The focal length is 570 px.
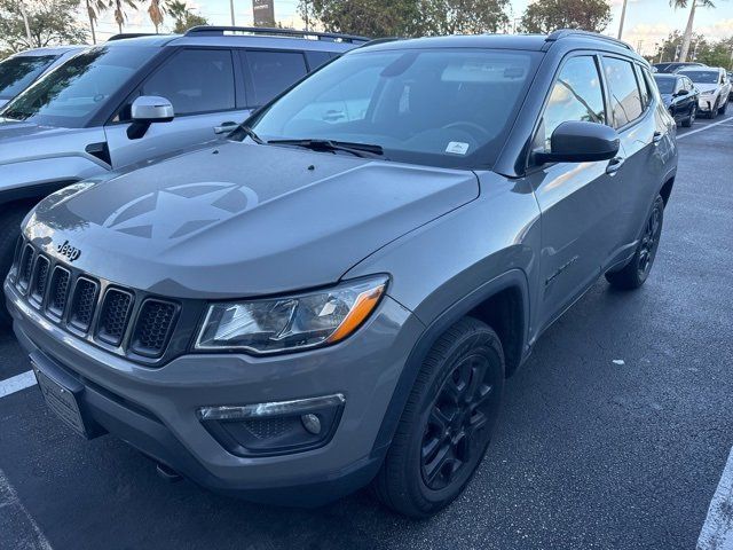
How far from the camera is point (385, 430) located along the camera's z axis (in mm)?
1802

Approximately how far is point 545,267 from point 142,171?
72.1 inches

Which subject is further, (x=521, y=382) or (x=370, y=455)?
(x=521, y=382)

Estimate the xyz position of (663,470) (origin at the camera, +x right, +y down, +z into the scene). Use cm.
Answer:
(132, 87, 255)

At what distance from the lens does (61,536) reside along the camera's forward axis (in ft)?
7.04

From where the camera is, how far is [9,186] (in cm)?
337

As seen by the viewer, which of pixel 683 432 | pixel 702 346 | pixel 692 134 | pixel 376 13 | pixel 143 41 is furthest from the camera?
pixel 376 13

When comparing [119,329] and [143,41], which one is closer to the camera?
[119,329]

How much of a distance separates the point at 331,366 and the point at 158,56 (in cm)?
367

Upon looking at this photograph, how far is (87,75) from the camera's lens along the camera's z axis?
4.48 metres

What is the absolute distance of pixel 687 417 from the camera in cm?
294

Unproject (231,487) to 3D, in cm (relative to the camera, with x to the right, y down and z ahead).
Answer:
(-40, 63, 170)

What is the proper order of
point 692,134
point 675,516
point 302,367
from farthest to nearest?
1. point 692,134
2. point 675,516
3. point 302,367

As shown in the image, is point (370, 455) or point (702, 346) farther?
point (702, 346)

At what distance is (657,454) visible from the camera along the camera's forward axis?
265 centimetres

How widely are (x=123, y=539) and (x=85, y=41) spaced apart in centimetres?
4108

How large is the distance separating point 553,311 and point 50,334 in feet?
7.25

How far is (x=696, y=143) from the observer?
44.7ft

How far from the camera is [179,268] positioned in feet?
5.51

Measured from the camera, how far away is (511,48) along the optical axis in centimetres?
283

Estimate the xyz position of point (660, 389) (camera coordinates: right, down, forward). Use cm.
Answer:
(164, 64, 320)

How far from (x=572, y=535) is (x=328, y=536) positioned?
93 centimetres

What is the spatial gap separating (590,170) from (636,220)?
1122 mm
